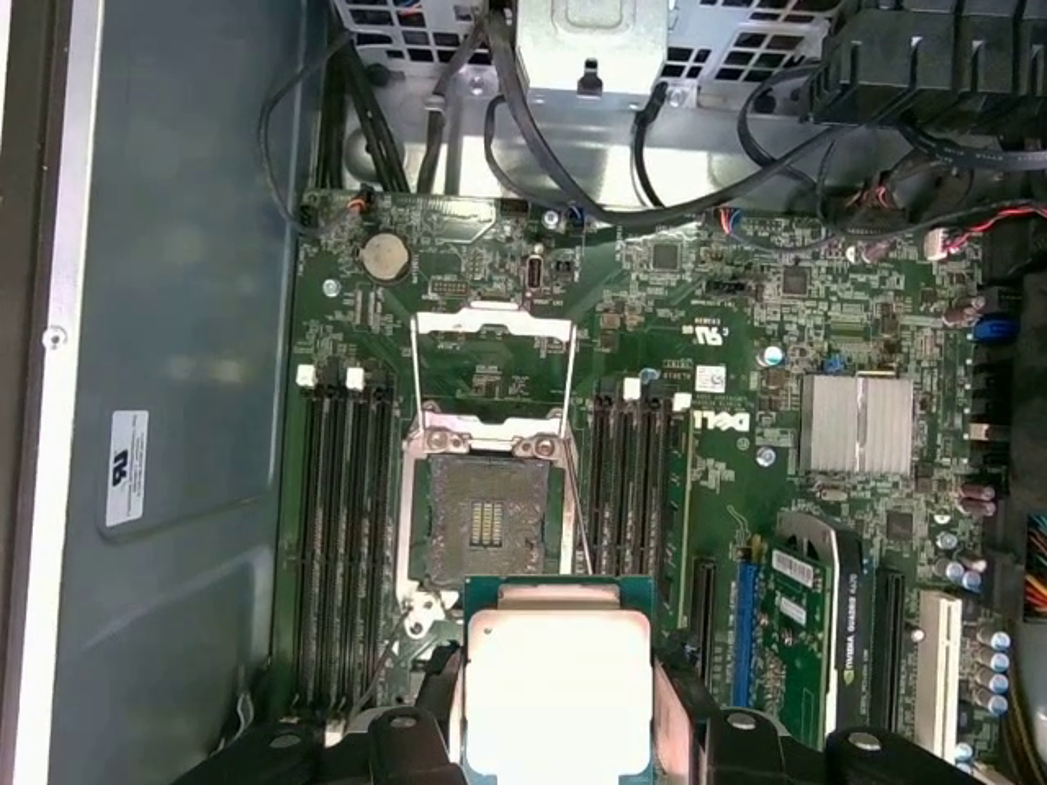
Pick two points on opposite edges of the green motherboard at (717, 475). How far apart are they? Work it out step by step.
Actual size ≈ 29.6 cm
Edges: (284, 450), (955, 490)
Size in the image = √((955 - 284)² + (490 - 450)²) = 672 px
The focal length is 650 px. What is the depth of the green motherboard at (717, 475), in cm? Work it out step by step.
Distance = focal length · actual size / size in the image = 650 · 29.6 / 672 = 28.6 cm
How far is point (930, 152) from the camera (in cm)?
23.2
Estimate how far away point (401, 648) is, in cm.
28.2
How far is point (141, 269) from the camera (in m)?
0.168
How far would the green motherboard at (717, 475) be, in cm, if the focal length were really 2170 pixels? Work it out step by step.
Distance = focal length · actual size / size in the image = 2170 · 29.6 / 672 = 95.6 cm
